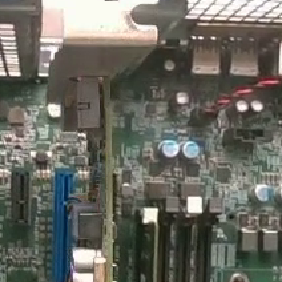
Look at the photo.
The estimated depth of the motherboard located at (3, 273) from the camera is 0.24 m.
The distance between the camera and the point at (16, 185) comes out to 0.24 m.
The scene depth at the point at (202, 237) is 0.26 m.
From the viewpoint of this photo, the point at (214, 56) is 0.25 m away.
The distance from the camera to the point at (206, 210) is 0.25 m.
